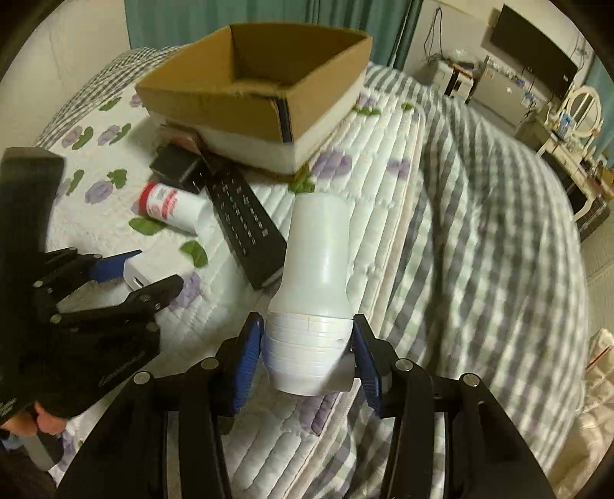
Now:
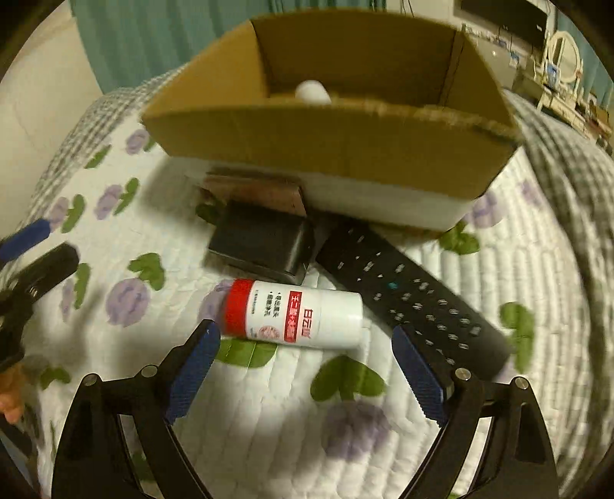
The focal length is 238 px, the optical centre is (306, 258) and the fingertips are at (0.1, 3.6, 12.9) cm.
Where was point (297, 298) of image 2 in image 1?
[173, 193]
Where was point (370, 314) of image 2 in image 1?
[217, 217]
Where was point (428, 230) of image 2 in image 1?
[276, 173]
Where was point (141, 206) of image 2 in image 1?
[127, 141]
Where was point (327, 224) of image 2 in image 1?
[217, 162]
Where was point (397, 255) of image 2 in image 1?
[242, 182]
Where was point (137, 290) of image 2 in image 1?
[107, 187]
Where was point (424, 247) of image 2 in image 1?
[275, 186]
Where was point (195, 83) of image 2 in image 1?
[174, 68]
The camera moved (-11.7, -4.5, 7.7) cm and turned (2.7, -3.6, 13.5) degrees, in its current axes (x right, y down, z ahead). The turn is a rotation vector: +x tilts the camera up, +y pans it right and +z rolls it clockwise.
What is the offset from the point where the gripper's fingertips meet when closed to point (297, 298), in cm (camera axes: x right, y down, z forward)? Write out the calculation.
Match in image 1: (173, 193)
Lens distortion: too large to triangulate
Estimated depth ≈ 12.4 cm
Right of the camera = (x − centre x) × depth / focal length = (297 − 306) × 12.4 / 238 = -0.5 cm
Down from the camera = (y − centre y) × depth / focal length = (298 − 258) × 12.4 / 238 = 2.1 cm
From the fingertips = (right, down, depth) − fingertips = (-0.5, 2.1, 12.4) − (0.1, 3.6, 12.9) = (-0.6, -1.5, -0.5) cm
Between the fingers? maybe
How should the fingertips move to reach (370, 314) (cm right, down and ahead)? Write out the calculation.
Match in image 1: (217, 217)
Lens distortion: too large to triangulate
Estimated depth ≈ 14.4 cm
Right of the camera ≈ 4.0 cm
Down from the camera ≈ 3.6 cm
From the fingertips = (right, down, depth) − fingertips = (4.0, 3.6, 14.4) − (0.1, 3.6, 12.9) = (3.9, 0.0, 1.5) cm
Between the fingers? maybe
